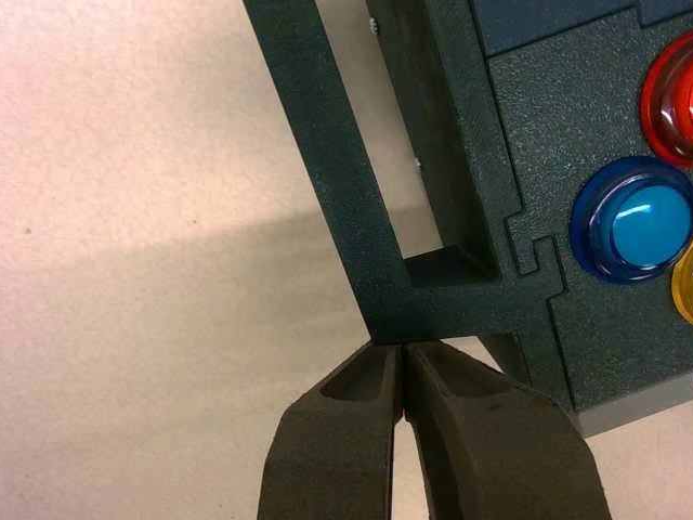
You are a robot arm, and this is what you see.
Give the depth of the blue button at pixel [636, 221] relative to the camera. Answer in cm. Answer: 10.9 cm
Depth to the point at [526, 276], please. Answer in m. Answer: 0.117 m
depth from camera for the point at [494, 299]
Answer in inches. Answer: 4.7 in
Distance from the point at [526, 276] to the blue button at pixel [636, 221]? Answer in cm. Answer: 2.8 cm
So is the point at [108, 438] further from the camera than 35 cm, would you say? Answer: no
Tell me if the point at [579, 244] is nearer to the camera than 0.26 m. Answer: yes
